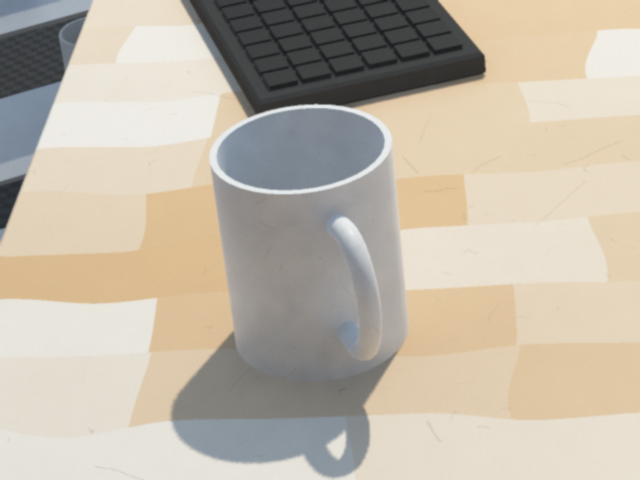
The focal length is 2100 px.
Question: From this vantage point, how far off is the point at (285, 202)? Use a full sentence.
Answer: The distance from the camera to the point at (285, 202) comes out to 88.2 cm.

Question: What's the range from the camera to the mug @ (311, 241)? Use a full sentence.
Answer: The z-distance from the camera to the mug @ (311, 241) is 89.1 cm.

Question: Estimate the distance between the camera and the point at (297, 94). Use a full sentence.
Answer: Relative to the camera, the point at (297, 94) sits at a depth of 114.0 cm.

Question: Is the point at (475, 14) or the point at (249, 280) the nearer one? Use a full sentence.
Answer: Comparing how far the point at (475, 14) and the point at (249, 280) are from the camera, the nearer is the point at (249, 280).

Question: What depth does the camera see the point at (479, 90) at? Use a full sentence.
Answer: By my estimate, the point at (479, 90) is 115.1 cm from the camera.

Question: How far does the point at (259, 359) lie from the point of view of this shot? Use a full sentence.
Answer: Relative to the camera, the point at (259, 359) sits at a depth of 93.6 cm.

Question: What is the depth value of the point at (355, 25)? Tell me briefly.
Answer: The point at (355, 25) sits 119.8 cm from the camera.

